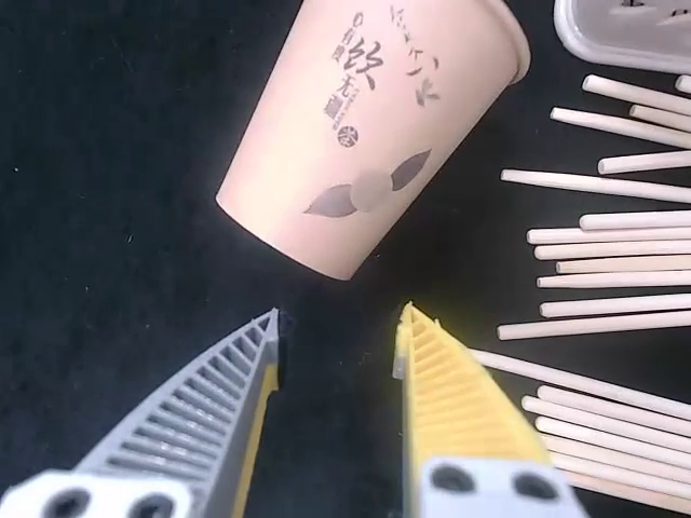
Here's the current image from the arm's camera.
camera to the surface at x=203, y=154 distance pls
In millimeters, please. Use a full sentence.
Answer: The distance between the lens and the surface at x=203, y=154 is 198 mm.
Which lies at the greater depth: the surface at x=253, y=140 or the surface at x=71, y=426? Use a full sentence.
Answer: Ranking the surface at x=253, y=140 and the surface at x=71, y=426 by depth, the farther comes out as the surface at x=71, y=426.
How far away from the viewer does the surface at x=300, y=154 sit? In millimeters, please. Use a full sentence.
Answer: The range from the camera to the surface at x=300, y=154 is 137 mm.
The surface at x=479, y=439 from the surface at x=300, y=154, distance? In millimeters, please. Use a full sentence.
Answer: The direct distance between the surface at x=479, y=439 and the surface at x=300, y=154 works out to 86 mm.
I'd like to know which is nearer the camera: the surface at x=471, y=110 or the surface at x=479, y=439. Use a full sentence.
Answer: Of the surface at x=471, y=110 and the surface at x=479, y=439, the one in front from the camera's view is the surface at x=479, y=439.
How far is the surface at x=198, y=330 from me, looking through this camera? In millimeters, please. Use a full sentence.
Answer: The estimated depth of the surface at x=198, y=330 from the camera is 196 mm.
